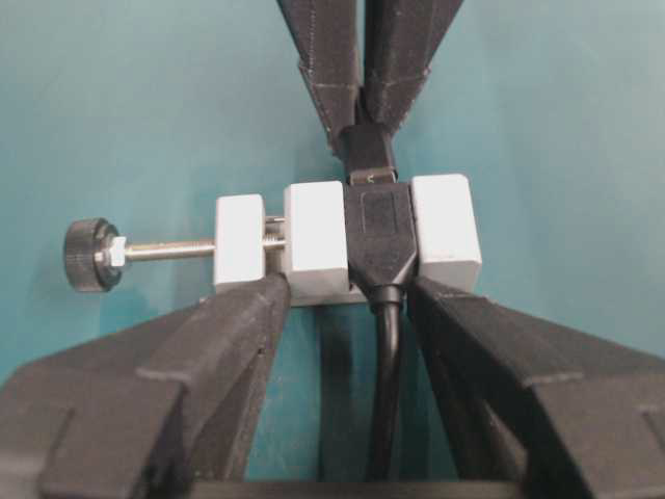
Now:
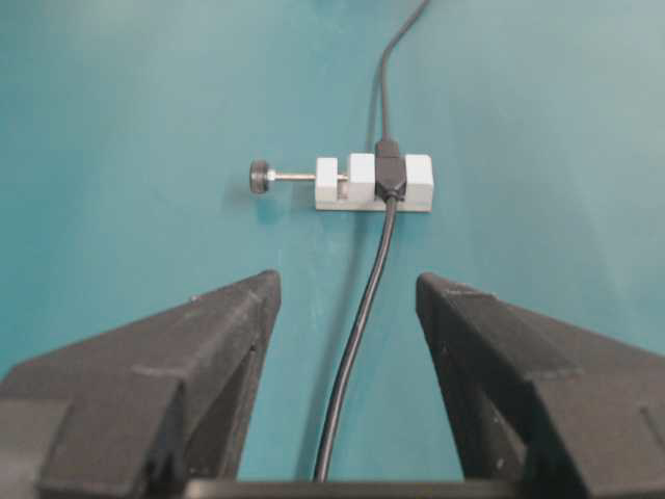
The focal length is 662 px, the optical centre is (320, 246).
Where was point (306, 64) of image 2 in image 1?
out of view
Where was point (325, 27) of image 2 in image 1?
out of view
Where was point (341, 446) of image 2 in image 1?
out of view
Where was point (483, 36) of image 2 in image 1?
out of view
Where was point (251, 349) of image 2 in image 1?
on the gripper
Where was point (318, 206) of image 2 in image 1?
hidden
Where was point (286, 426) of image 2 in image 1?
out of view
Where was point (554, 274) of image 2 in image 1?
out of view
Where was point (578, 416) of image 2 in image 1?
on the gripper
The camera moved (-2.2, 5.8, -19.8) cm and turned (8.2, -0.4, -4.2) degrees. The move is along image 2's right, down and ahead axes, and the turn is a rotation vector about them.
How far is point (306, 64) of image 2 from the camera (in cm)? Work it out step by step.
In image 1: out of view, so can't triangulate
Depth by eye ≈ 45.9 cm
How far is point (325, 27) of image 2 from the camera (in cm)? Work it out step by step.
In image 1: out of view, so can't triangulate
Depth by eye ≈ 49.5 cm
